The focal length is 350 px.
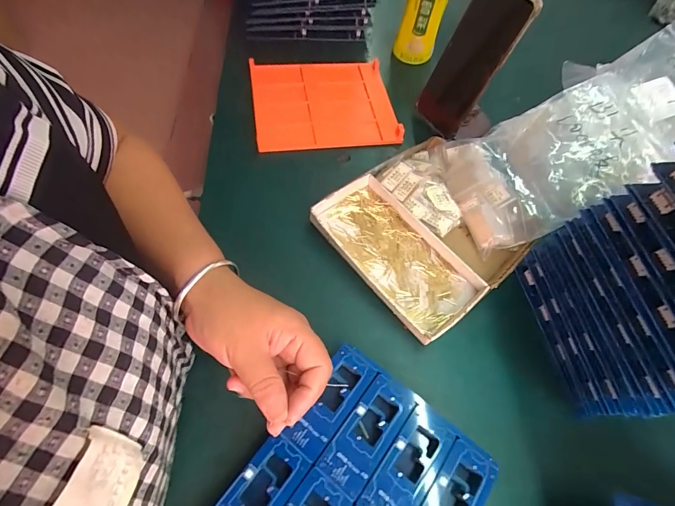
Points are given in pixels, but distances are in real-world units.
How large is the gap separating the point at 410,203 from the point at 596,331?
8.58 inches

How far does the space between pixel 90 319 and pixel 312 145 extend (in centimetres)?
34.3

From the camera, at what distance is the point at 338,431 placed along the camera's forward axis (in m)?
0.290

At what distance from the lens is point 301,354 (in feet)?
0.799

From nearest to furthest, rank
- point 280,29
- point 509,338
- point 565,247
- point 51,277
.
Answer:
point 51,277
point 565,247
point 509,338
point 280,29

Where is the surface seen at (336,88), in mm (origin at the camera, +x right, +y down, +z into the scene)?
(-1, -249, 529)

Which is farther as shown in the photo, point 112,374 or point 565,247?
point 565,247

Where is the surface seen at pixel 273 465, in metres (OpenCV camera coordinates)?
(-0.052, 0.173, 0.285)

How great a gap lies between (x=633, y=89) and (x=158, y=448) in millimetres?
574

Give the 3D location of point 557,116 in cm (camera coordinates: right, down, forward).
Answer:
(26.4, -16.4, 42.0)

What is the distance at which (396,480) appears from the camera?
10.94 inches

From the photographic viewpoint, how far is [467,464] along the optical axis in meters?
0.288

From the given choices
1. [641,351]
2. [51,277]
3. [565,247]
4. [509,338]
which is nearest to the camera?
[51,277]

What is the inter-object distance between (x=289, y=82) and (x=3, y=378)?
487 millimetres

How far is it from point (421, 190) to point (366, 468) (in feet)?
0.966

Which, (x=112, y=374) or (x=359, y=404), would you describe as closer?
(x=112, y=374)

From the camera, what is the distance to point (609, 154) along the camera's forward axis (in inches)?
15.30

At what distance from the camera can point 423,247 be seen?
0.402m

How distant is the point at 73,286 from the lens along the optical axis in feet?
0.628

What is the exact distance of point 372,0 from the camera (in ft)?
1.872

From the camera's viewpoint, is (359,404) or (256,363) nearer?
(256,363)

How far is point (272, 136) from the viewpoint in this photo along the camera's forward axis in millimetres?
467

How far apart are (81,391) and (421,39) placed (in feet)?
2.011
